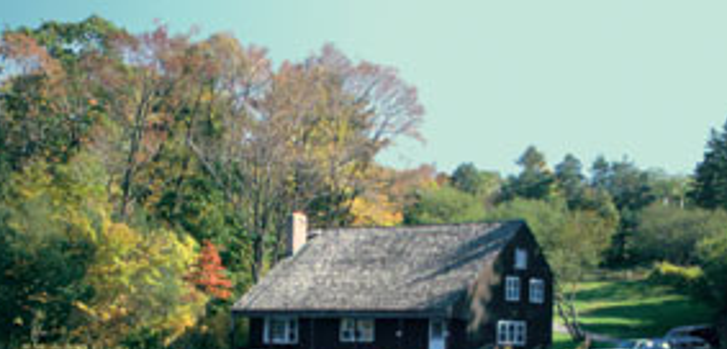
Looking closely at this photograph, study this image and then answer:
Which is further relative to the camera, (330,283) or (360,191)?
(360,191)

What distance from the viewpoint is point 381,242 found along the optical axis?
67688mm

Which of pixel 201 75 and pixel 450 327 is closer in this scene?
pixel 450 327

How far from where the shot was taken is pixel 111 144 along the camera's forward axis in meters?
75.3

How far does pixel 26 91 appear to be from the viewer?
76033mm

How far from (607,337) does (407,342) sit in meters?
13.8

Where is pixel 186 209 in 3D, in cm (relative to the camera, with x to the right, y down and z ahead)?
(-1055, 206, 7929)

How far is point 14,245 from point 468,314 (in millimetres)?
23377

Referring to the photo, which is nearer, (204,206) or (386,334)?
(386,334)

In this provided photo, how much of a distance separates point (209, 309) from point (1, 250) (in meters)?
11.3

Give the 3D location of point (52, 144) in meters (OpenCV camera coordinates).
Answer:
(-17.92, -1.71, 76.64)

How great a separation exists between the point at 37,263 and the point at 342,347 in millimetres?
16133

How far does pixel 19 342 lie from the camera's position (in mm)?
68267

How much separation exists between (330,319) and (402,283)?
177 inches

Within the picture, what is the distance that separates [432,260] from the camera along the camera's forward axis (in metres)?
64.5

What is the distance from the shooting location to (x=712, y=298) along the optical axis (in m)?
61.1

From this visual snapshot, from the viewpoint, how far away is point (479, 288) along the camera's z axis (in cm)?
6241

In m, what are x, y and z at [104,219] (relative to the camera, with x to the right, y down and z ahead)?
(-13.15, 2.27, 67.29)

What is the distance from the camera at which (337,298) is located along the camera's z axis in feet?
210

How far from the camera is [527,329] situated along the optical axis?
6554 cm

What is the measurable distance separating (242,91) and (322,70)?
5.22 m
